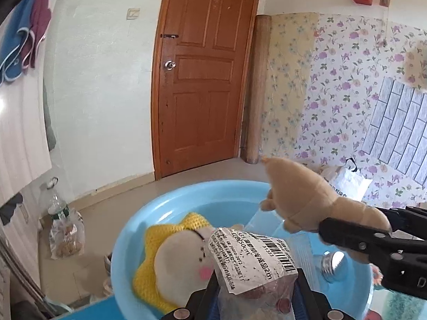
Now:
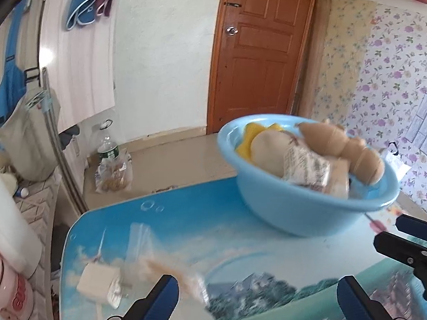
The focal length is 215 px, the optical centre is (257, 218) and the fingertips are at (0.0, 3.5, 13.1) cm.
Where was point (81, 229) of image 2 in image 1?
out of view
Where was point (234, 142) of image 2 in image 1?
[135, 260]
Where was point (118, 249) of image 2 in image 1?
out of view
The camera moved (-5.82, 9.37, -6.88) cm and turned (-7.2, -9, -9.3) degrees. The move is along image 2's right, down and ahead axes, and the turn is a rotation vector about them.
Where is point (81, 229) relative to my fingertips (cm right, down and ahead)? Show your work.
In image 1: out of view, so can't triangulate
Depth by eye ≈ 23.0 cm
Right of the camera ≈ -25.0 cm
Down from the camera ≈ 1.5 cm
Offset = (right, down, depth) − fingertips = (-25.0, 1.5, 23.0) − (0.0, 3.5, 13.1) = (-25.0, -2.0, 9.9) cm
Would closing now pinch that exact spot? no
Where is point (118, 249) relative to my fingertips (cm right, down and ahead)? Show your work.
In image 1: out of view, so can't triangulate
Depth by eye ≈ 22.2 cm
Right of the camera ≈ -17.0 cm
Down from the camera ≈ 3.7 cm
Offset = (right, down, depth) − fingertips = (-17.0, 3.7, 22.2) − (0.0, 3.5, 13.1) = (-17.0, 0.2, 9.1) cm
Would closing now pinch that exact spot? no
